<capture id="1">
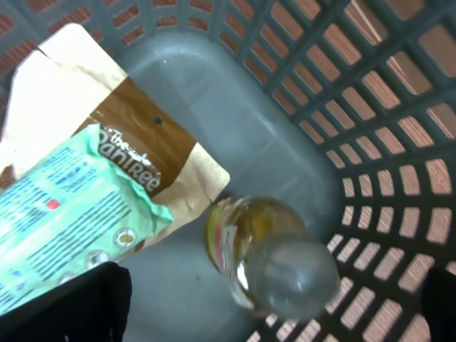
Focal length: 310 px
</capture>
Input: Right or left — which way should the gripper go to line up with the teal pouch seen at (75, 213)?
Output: Left.
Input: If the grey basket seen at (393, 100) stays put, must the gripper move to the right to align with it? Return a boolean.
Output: True
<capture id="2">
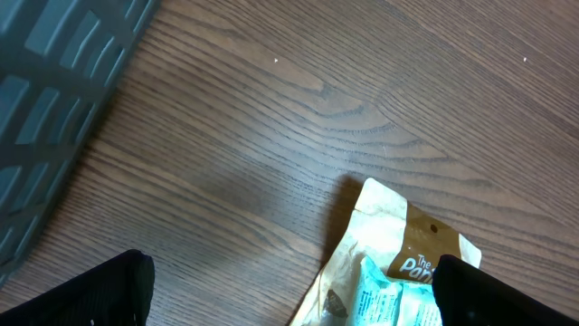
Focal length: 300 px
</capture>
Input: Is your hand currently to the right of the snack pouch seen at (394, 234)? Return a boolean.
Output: False
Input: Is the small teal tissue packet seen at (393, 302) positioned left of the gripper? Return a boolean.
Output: False
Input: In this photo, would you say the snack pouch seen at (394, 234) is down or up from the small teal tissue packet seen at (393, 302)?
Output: Up.
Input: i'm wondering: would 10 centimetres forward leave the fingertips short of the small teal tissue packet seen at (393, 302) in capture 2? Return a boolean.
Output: False
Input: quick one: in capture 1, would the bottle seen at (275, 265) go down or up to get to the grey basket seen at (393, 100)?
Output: Up.
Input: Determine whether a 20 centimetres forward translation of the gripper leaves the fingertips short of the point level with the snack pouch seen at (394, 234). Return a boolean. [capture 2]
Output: False
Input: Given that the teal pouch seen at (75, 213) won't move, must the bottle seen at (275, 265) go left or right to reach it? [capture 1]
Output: Left.
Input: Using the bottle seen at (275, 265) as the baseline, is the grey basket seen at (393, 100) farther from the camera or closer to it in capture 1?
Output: Farther.
